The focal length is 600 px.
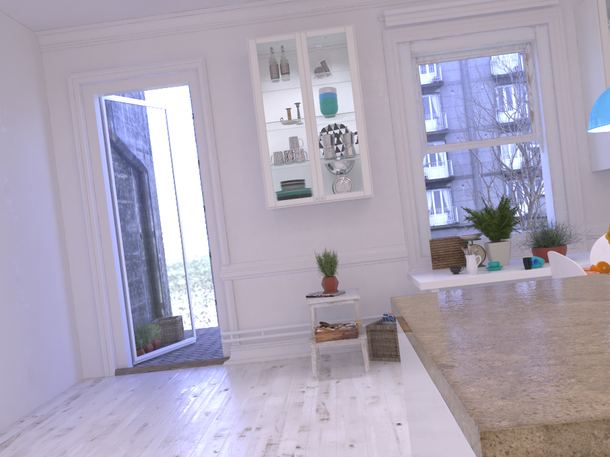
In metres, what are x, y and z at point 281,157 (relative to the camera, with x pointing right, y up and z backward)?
(-0.18, 0.54, -4.57)

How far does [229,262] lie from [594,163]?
3060 mm

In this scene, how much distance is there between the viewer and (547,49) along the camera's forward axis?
487cm

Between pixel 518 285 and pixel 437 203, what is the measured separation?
658cm

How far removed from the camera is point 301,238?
16.3ft

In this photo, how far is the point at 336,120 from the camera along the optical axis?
4.54 metres

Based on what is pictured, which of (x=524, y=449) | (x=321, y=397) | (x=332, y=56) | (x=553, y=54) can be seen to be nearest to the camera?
(x=524, y=449)

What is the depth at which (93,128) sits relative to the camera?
5096mm

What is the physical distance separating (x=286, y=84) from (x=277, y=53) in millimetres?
244

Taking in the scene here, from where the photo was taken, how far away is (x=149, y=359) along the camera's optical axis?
557 centimetres

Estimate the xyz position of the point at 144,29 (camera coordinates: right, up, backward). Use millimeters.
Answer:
(-1334, 1655, -4997)

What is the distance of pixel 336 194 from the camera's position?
4552mm

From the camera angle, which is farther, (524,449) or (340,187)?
(340,187)

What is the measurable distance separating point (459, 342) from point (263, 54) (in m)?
3.81

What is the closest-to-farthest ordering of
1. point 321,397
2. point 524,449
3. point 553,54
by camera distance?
point 524,449, point 321,397, point 553,54

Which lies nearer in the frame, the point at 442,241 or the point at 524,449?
the point at 524,449

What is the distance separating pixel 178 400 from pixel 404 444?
72.3 inches

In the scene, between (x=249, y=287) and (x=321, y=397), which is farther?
(x=249, y=287)

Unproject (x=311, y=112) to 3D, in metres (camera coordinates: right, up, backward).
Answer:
(0.05, 0.88, -4.55)

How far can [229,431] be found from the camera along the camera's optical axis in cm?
331

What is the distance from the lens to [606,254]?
366cm

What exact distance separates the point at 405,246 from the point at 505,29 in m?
1.95

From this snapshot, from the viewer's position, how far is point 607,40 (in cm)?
442
